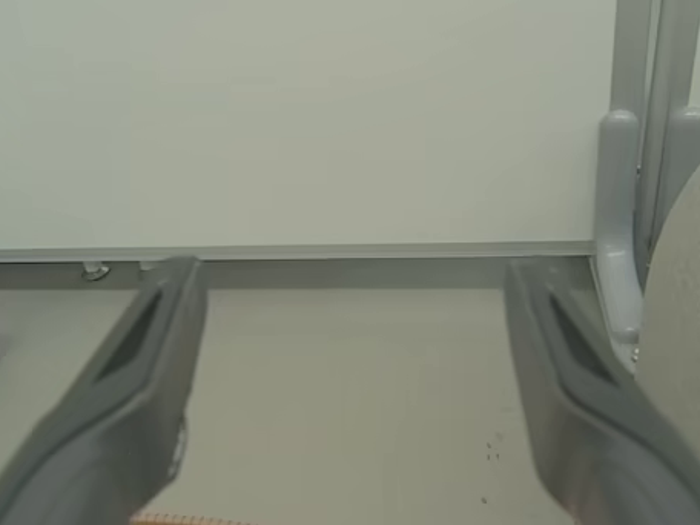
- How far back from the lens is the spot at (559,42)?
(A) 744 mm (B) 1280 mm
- (A) 744 mm
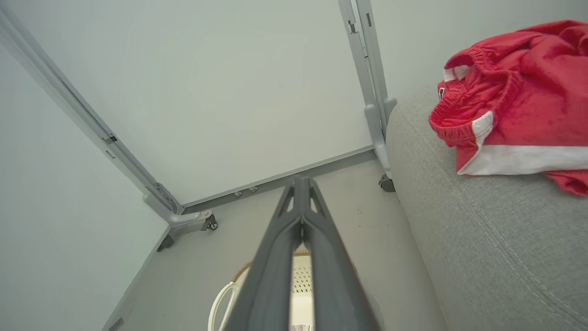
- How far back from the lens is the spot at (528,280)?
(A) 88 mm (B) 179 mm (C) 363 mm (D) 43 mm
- (B) 179 mm
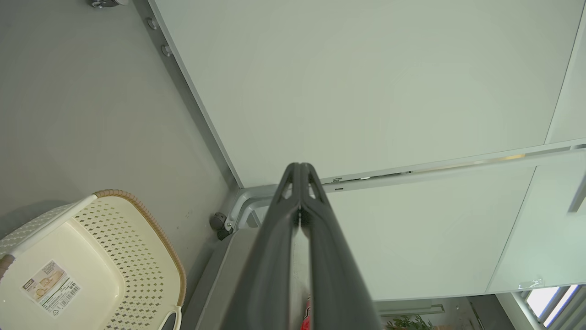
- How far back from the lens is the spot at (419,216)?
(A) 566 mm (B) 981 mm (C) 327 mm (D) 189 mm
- (B) 981 mm
